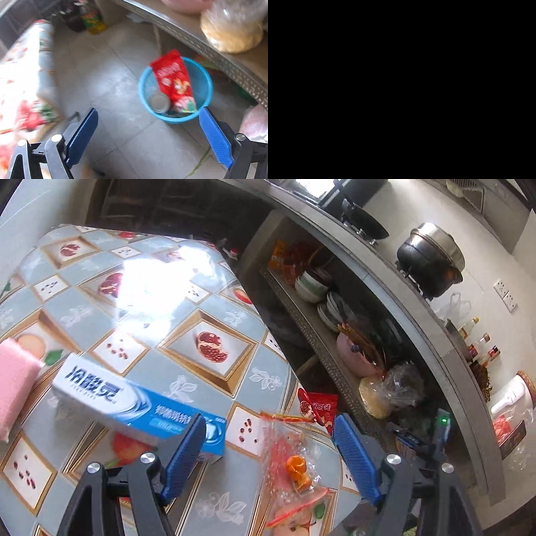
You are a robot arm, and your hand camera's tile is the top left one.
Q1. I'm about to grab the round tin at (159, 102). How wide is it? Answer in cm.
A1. About 7.3 cm

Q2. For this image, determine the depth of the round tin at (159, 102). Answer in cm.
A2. About 42.8 cm

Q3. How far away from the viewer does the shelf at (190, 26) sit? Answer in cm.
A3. About 40.9 cm

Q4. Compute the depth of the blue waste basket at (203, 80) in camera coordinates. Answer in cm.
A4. About 48.2 cm

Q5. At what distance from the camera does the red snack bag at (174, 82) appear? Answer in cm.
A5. About 45.6 cm

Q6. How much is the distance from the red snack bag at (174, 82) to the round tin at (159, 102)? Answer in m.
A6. About 0.087 m

